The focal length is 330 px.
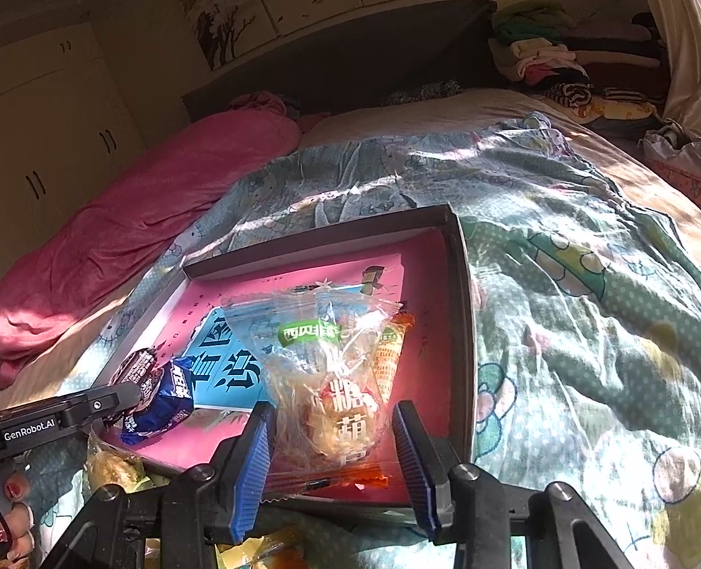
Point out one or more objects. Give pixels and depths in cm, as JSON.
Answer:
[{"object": "Hello Kitty quilt", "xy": [607, 325], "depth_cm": 14.4}, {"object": "Snickers", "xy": [139, 373], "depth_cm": 20.5}, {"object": "Oreo pack", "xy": [169, 400], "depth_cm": 18.3}]

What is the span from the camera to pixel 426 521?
0.061m

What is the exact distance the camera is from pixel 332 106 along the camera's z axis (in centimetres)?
184.1

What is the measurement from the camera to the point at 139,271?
601 millimetres

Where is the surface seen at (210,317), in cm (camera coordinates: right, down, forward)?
(-13.5, 3.0, 29.7)

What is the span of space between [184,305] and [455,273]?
278 millimetres

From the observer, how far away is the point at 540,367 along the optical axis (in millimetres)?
145

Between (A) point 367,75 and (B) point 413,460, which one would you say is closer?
(B) point 413,460

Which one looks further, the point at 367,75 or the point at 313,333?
the point at 367,75

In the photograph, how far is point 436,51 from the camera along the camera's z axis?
146.4 centimetres

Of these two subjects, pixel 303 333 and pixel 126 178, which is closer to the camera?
pixel 303 333

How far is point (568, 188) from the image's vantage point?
1.023 feet

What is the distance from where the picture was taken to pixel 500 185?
35.7cm

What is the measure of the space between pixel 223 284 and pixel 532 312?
0.975 feet

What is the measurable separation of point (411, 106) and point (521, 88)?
1.866ft

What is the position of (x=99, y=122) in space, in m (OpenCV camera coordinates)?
(-2.048, -1.463, 1.905)

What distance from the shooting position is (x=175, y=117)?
2197mm

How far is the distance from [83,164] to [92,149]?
6.52 inches
